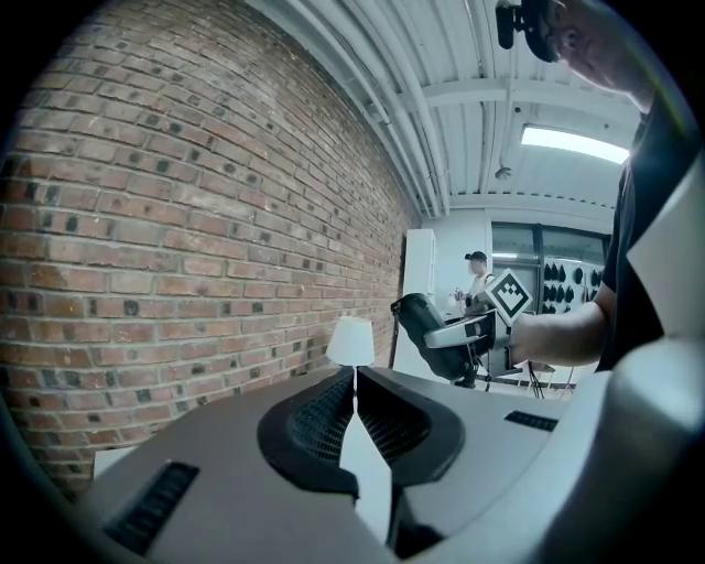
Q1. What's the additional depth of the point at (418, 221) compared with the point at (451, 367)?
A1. about 2.266m

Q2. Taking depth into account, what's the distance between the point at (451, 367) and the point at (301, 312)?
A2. about 0.590m

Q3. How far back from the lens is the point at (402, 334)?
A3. about 1.653m

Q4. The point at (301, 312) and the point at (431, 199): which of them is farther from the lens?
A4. the point at (431, 199)

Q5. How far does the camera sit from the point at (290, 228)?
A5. about 0.604m

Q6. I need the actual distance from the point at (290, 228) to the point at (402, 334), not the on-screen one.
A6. about 1.500m

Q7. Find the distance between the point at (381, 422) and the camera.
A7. about 0.076m

